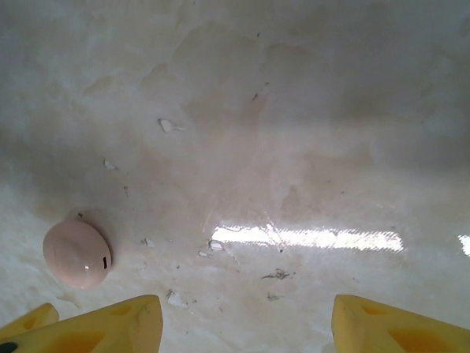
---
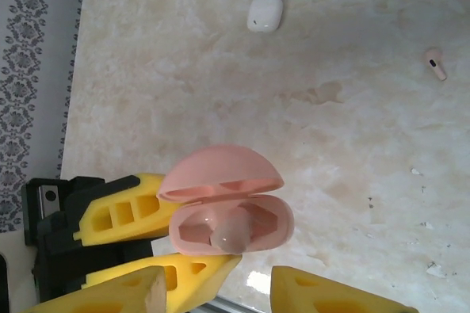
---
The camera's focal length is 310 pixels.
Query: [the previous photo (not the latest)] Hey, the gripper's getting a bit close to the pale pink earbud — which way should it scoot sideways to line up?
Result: Left.
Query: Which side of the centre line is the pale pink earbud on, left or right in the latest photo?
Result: Right.
